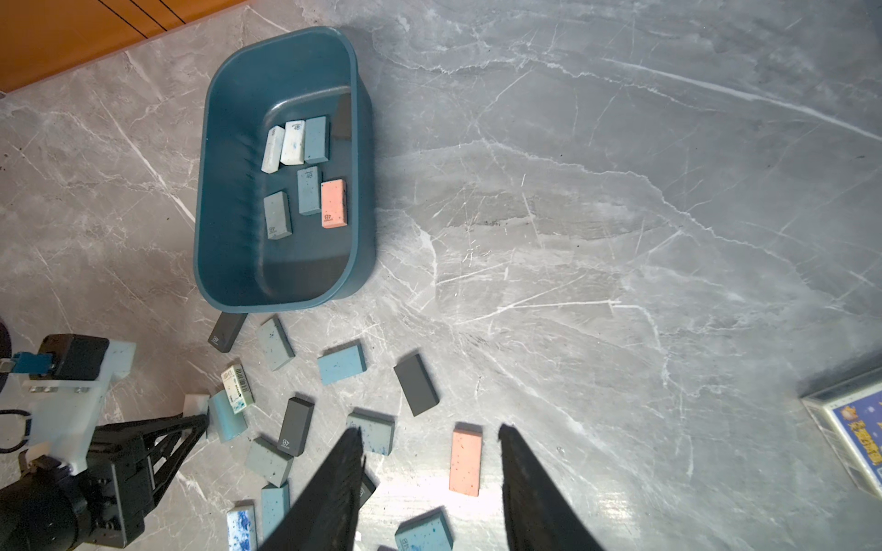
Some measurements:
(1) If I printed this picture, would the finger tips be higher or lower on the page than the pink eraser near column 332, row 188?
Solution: lower
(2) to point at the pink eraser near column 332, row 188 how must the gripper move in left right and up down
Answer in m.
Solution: left 0.105 m, up 0.014 m
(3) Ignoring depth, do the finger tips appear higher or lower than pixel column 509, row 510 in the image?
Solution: higher
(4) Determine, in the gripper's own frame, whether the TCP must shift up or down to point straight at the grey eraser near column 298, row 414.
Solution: down
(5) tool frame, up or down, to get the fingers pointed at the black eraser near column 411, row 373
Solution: down
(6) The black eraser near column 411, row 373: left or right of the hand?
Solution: left
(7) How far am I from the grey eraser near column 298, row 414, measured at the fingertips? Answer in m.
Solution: approximately 0.255 m
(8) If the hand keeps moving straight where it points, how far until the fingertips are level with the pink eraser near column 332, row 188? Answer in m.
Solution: approximately 0.259 m
